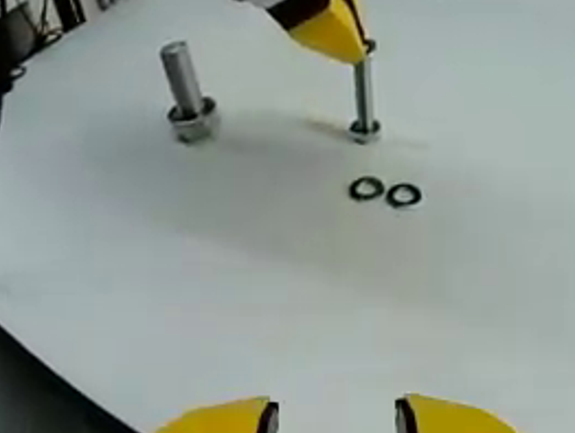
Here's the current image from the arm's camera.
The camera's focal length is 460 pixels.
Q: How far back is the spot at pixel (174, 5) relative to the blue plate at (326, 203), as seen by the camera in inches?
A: Not in the image
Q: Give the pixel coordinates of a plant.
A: Plant not found
Q: Estimate the distance from the camera to the larger bolt. Report lengths in inches.
A: 12in
Q: Which is farther from the spot the photo was taken from, the spot at pixel (194, 357) or the spot at pixel (134, 218)?
A: The spot at pixel (134, 218)
